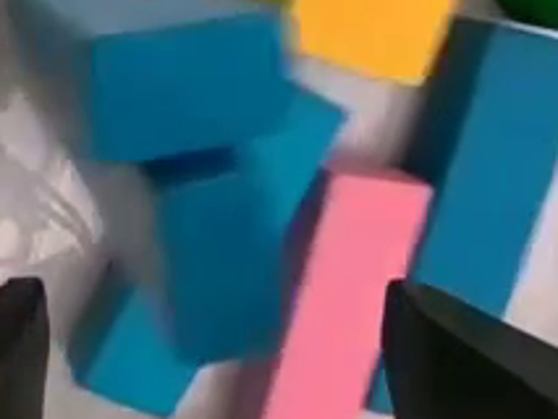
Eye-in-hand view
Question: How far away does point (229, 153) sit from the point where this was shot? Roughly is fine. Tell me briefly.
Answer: Point (229, 153) lies at roughly 10 centimetres from the camera.

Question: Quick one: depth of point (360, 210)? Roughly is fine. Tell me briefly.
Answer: From the lens, point (360, 210) is about 18 centimetres away.

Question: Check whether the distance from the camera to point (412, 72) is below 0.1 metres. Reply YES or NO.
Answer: NO

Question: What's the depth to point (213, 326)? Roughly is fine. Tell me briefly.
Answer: Point (213, 326) is at a depth of 11 centimetres.

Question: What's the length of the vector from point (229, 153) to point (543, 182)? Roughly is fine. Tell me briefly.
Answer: Point (229, 153) and point (543, 182) sit about 12 centimetres from each other.

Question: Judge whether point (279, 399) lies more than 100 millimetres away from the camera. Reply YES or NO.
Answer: YES

